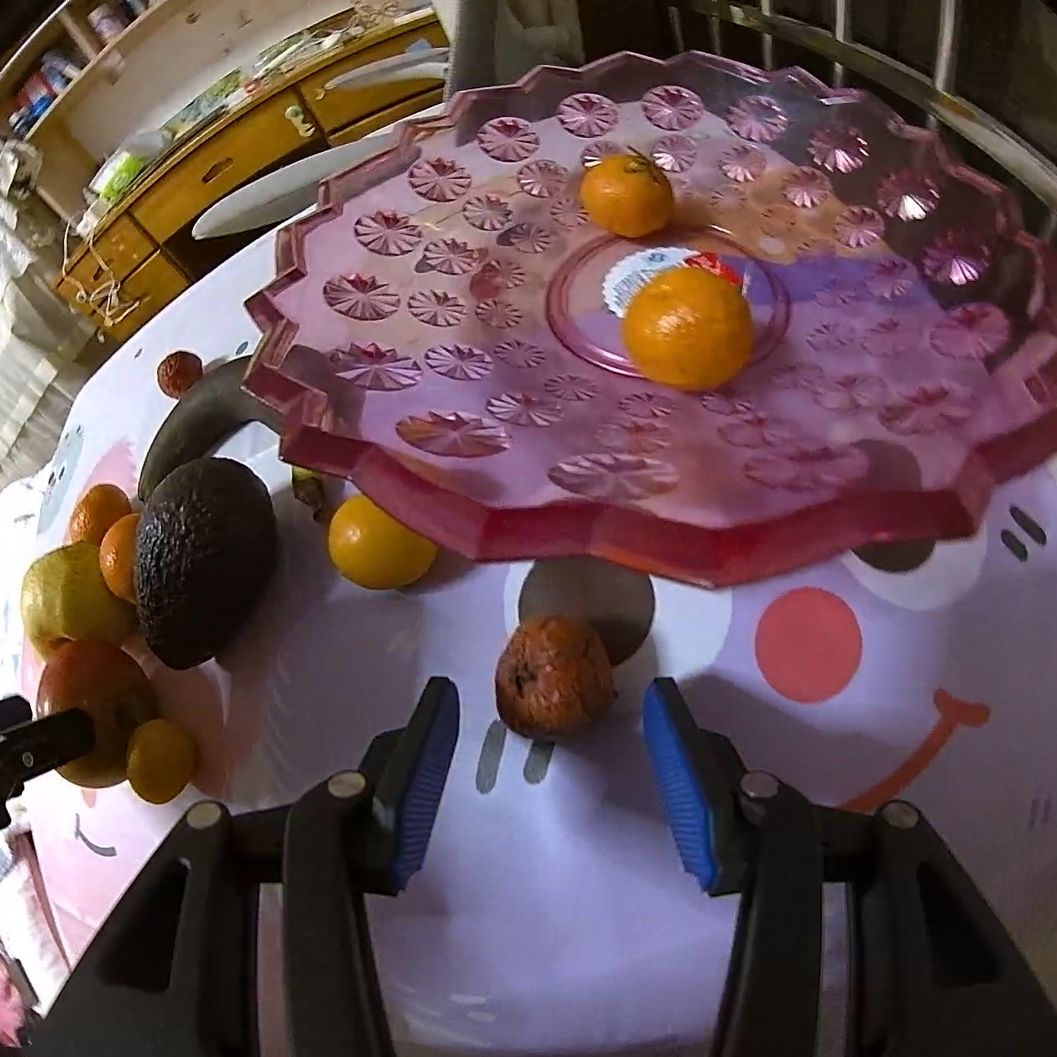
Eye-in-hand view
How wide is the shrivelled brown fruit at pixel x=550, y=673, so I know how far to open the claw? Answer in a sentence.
The real-world width of the shrivelled brown fruit at pixel x=550, y=673 is close to 2.9 cm.

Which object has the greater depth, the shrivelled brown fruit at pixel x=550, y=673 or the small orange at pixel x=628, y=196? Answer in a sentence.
Between the shrivelled brown fruit at pixel x=550, y=673 and the small orange at pixel x=628, y=196, the one lying at greater depth is the small orange.

